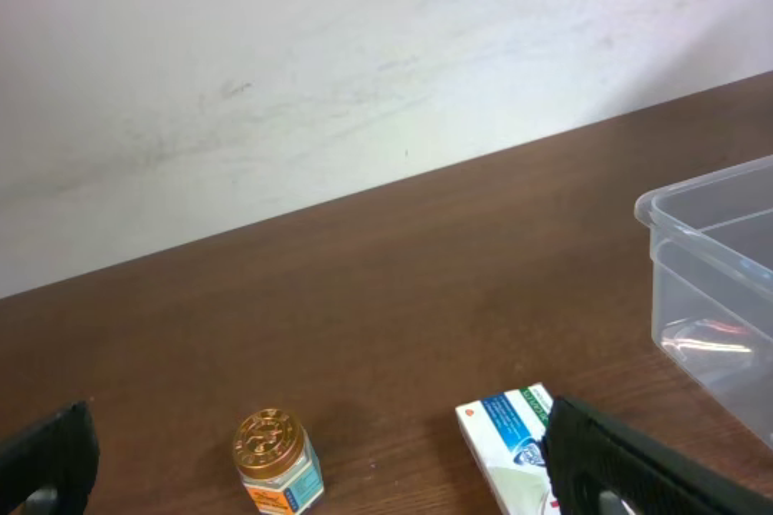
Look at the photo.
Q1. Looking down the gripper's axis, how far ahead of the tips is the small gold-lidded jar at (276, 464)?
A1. 95 millimetres

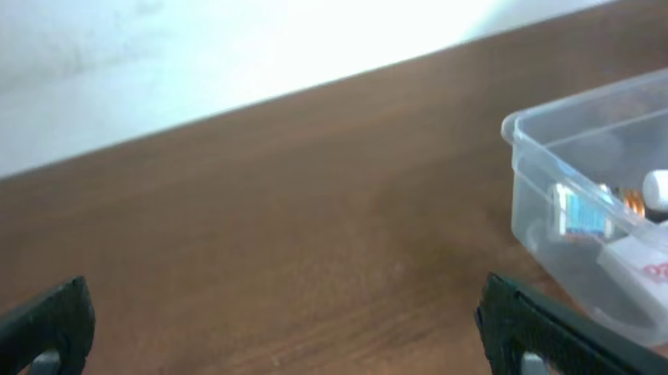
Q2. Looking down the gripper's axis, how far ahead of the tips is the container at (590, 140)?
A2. 200 millimetres

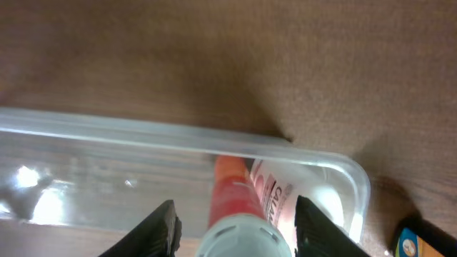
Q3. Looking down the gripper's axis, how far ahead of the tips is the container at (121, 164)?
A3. 116 millimetres

